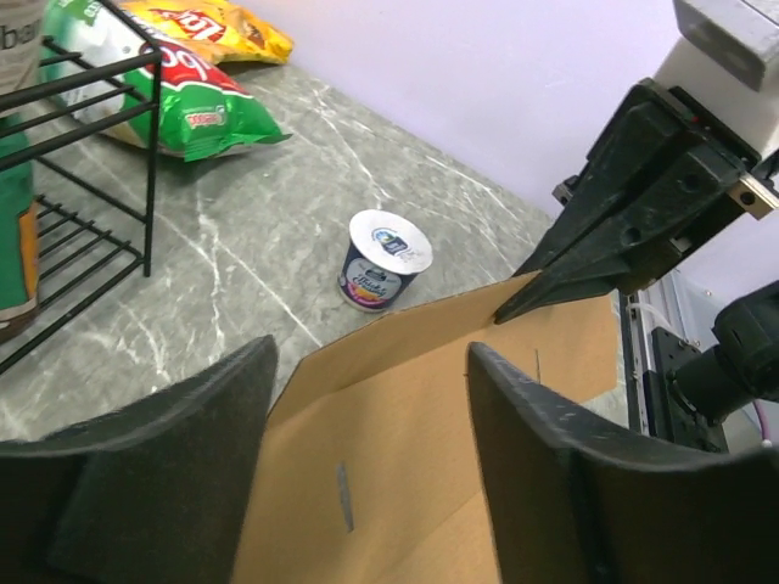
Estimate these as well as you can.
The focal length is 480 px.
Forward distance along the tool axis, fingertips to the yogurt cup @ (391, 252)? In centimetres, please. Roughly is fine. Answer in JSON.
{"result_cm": 19}
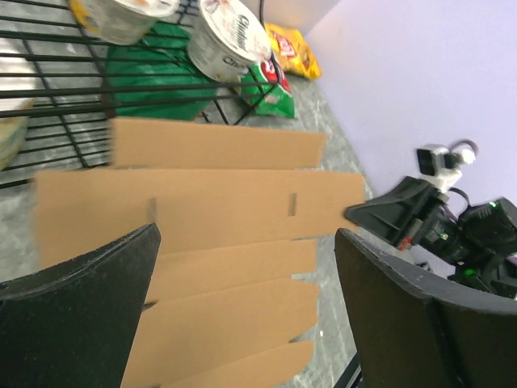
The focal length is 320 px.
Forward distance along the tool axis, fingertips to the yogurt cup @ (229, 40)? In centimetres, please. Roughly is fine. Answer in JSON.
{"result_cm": 25}
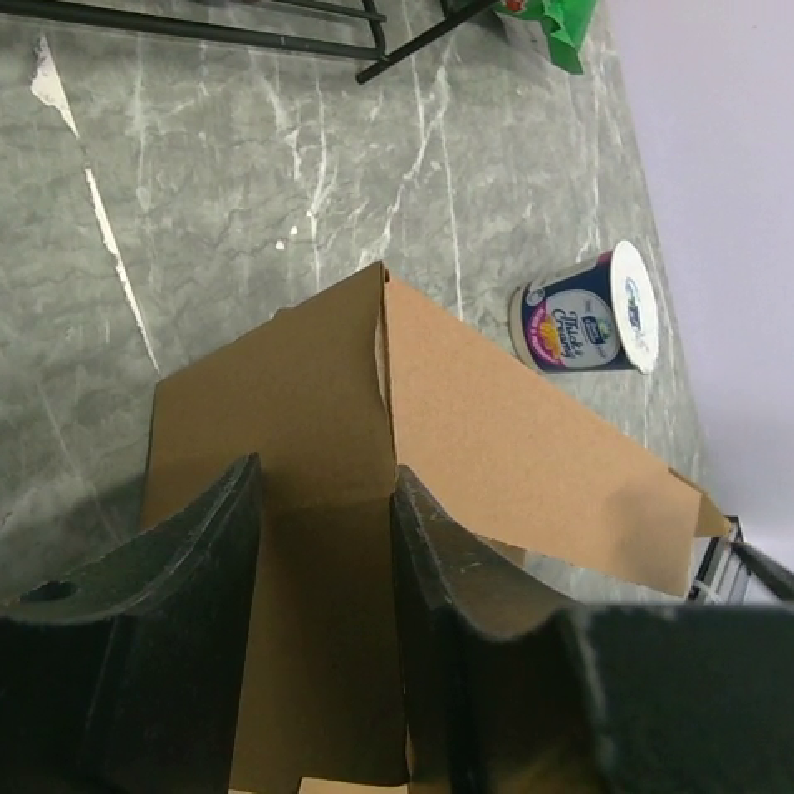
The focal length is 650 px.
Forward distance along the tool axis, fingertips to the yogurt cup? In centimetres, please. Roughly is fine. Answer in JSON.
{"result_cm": 17}
